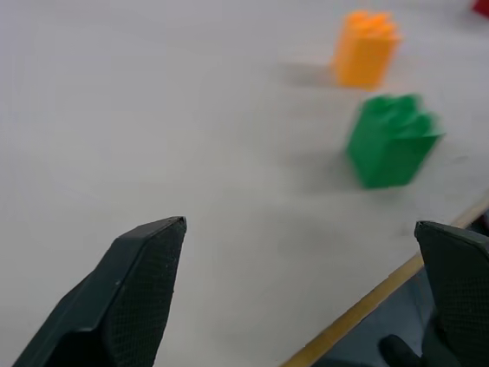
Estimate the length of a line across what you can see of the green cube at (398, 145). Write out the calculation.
Physical span ≈ 4.3 cm
Opposite edges: (358, 118), (422, 162)
Span in the image = √((422 − 358)² + (162 − 118)²) = 78 px
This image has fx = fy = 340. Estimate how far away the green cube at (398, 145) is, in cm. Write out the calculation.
Distance from the camera = focal length × physical span ÷ span in the image = 340 × 4.3 ÷ 78 = 18.7 cm
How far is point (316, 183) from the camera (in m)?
0.186
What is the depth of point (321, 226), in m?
0.167
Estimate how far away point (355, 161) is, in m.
0.198
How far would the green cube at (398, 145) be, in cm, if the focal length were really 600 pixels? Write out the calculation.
Distance from the camera = focal length × physical span ÷ span in the image = 600 × 4.3 ÷ 78 = 33.1 cm
